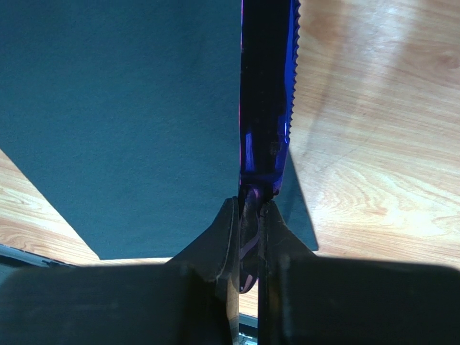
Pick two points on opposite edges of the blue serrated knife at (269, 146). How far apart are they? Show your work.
Physical span ~ 1.9 cm
Endpoints: (240, 145), (288, 147)
Span in the image = sqrt((288 - 240)**2 + (147 - 145)**2) = 48 px
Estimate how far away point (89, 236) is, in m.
0.264
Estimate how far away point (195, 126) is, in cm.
17.3
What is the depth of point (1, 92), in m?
0.185
